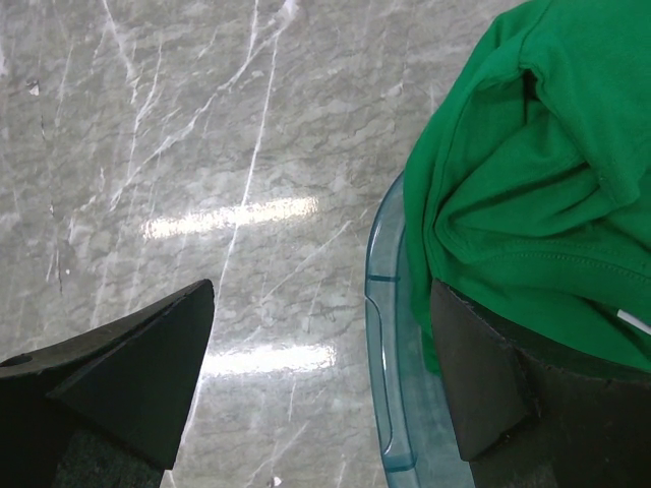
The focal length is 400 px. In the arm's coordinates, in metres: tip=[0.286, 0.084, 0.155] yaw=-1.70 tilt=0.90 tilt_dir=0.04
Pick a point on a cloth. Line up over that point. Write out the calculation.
Cloth: at (527, 172)
Going straight down, the gripper lands at: (368, 268)
Error right in the picture ~ 0.082 m
Error up in the picture ~ 0.049 m
Picture right, in the arm's axes = (cos(yaw), sin(yaw)) = (cos(-1.70), sin(-1.70)) = (-0.129, -0.992)
Picture up, in the arm's axes = (-sin(yaw), cos(yaw)) = (0.992, -0.129)
Move = error right * picture right + error up * picture up = 0.082 * (-0.129, -0.992) + 0.049 * (0.992, -0.129) = (0.038, -0.088) m
New position = tip + move = (0.286, 0.084) + (0.038, -0.088) = (0.324, -0.004) m
Length of the move = sqrt(0.038**2 + (-0.088)**2) = 0.096 m
Already lined up (within 0.02 m)? 0.096 >= 0.02, so no
